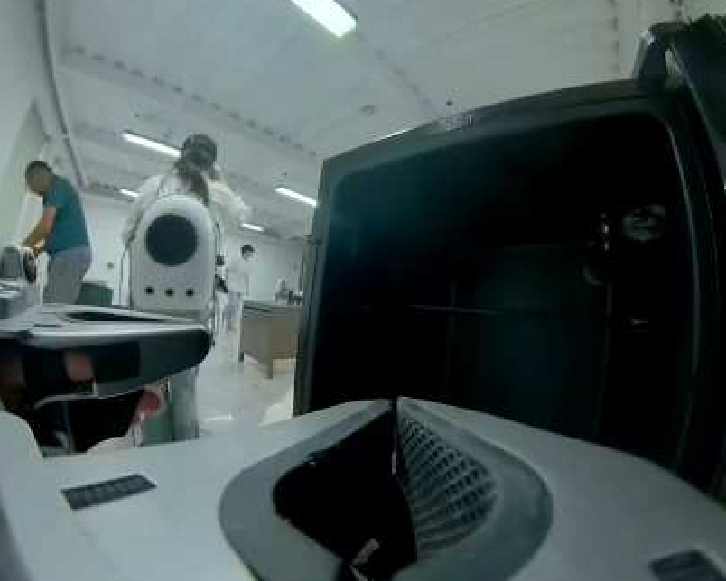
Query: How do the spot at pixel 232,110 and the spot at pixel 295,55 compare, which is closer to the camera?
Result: spot at pixel 295,55
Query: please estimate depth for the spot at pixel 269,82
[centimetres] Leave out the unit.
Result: 236.0
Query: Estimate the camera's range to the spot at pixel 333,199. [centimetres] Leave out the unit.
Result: 32.8
